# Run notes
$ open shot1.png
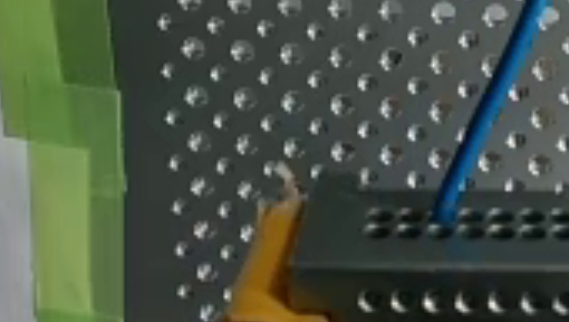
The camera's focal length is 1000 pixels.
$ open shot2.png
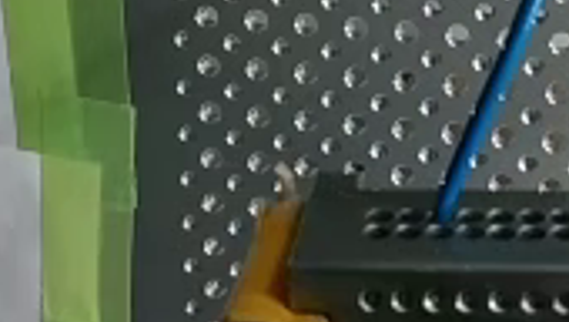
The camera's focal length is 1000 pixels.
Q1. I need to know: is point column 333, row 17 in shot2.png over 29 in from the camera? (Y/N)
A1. N

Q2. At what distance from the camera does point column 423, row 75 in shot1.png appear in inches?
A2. roughly 15.3 in

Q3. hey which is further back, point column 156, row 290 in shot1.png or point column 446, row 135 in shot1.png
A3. point column 156, row 290 in shot1.png

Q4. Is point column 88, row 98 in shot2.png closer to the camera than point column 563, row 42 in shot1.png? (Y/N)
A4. N

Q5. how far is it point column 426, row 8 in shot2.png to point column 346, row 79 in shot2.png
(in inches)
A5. roughly 1.7 in

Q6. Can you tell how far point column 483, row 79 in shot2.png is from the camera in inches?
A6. roughly 15.1 in

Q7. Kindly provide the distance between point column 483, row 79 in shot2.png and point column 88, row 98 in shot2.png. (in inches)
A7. roughly 6.4 in

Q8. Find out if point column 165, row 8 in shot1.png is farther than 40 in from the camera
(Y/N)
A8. N

